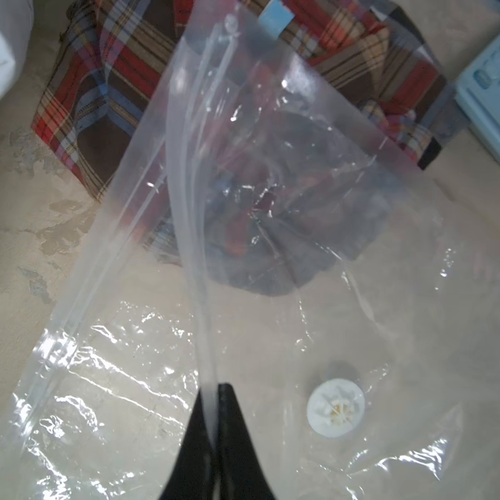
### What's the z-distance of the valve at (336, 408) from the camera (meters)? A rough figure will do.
0.27 meters.

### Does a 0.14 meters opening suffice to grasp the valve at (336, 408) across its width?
Yes.

